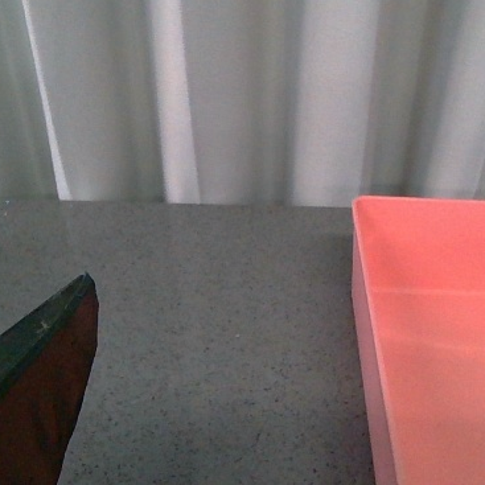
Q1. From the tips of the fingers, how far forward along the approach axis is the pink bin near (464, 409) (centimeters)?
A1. 18.9 centimeters from the fingertips.

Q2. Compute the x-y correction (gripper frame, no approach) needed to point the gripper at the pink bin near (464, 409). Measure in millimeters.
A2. It's 150 millimeters to the right and 298 millimeters down.

